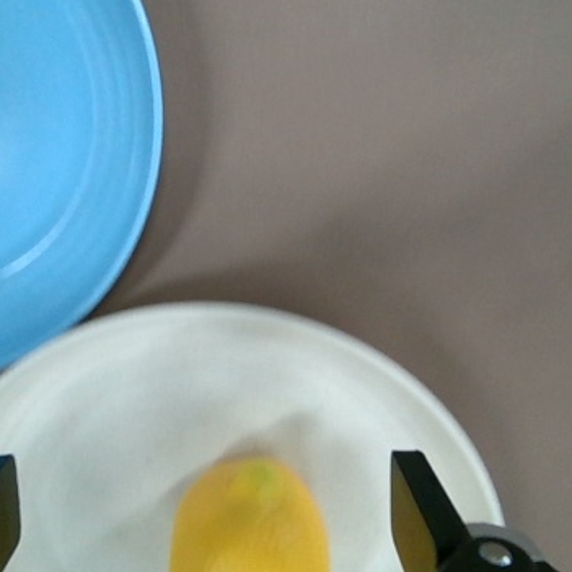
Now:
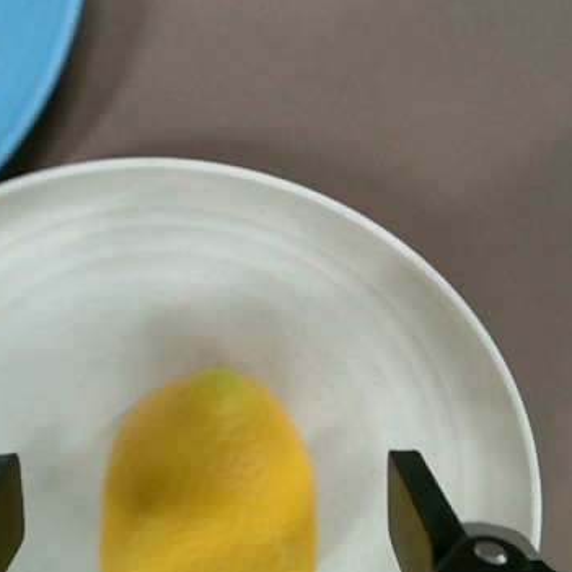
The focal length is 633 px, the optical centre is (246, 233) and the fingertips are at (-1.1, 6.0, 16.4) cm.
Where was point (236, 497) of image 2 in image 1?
[271, 563]
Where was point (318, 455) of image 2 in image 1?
[333, 520]
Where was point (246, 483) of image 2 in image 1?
[278, 552]
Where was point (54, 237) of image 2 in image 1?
[131, 361]
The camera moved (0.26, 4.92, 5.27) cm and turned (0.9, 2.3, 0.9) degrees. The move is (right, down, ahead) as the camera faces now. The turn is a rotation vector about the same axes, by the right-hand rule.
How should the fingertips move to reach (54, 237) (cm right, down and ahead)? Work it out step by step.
Same point in image 1: (131, 361)
Lens distortion: small
Without the rotation = (131, 361) rotated by (-0.9, -2.3, -0.9) degrees = (106, 374)
Shift in y = 374 − 237 = 137 px
Pixels from centre = 374 − 233 = 141 px
Depth = (focal length × move down − pixels from centre × move ahead) ÷ shift = (633 × 4.92 − 141 × 5.27) ÷ 137 = (3114.36 − 743.07) ÷ 137 = 2371.29 ÷ 137 = 17.3 cm
Right of the camera = (x − centre x) × depth ÷ focal length = (54 − 246) × 17.3 ÷ 633 = -5.2 cm
Down from the camera = (y − centre y) × depth ÷ focal length = (237 − 233) × 17.3 ÷ 633 = 0.1 cm
Offset = (right, down, depth) − fingertips = (-5.2, 0.1, 17.3) − (-1.1, 6.0, 16.4) = (-4.1, -5.9, 0.9) cm
Between the fingers? no
